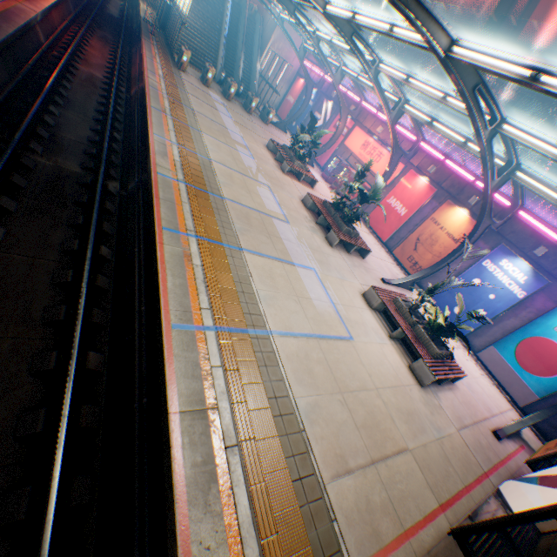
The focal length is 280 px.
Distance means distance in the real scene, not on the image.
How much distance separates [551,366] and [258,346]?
1322 cm

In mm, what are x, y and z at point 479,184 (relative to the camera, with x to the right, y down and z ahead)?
(10213, -4787, 14117)

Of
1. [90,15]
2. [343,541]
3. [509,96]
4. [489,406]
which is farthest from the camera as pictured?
[509,96]

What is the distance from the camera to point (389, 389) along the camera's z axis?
7934 millimetres

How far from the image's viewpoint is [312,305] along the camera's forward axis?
8.67 m

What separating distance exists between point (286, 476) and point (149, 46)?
27.9m

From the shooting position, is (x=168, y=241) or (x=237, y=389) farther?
(x=168, y=241)

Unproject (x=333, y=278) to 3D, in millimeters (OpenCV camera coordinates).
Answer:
(2172, 17, 10945)

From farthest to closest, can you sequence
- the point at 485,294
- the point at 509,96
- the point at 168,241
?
the point at 509,96 > the point at 485,294 > the point at 168,241

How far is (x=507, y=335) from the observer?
42.4ft

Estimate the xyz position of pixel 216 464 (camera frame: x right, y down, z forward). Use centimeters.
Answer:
(-93, 276, 414)

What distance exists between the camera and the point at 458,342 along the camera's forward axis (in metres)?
14.3

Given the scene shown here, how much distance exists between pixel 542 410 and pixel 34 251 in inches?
658

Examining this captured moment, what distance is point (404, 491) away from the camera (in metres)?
5.74

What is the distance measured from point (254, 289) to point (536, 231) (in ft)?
42.2

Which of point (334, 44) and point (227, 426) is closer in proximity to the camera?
point (227, 426)

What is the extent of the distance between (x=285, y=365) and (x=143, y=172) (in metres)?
8.21

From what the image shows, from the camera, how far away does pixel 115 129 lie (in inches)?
465

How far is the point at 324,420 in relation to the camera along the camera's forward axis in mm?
5809

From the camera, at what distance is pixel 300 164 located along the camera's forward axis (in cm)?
1816

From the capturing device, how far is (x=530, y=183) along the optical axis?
10.1m

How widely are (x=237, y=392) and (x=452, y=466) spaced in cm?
629
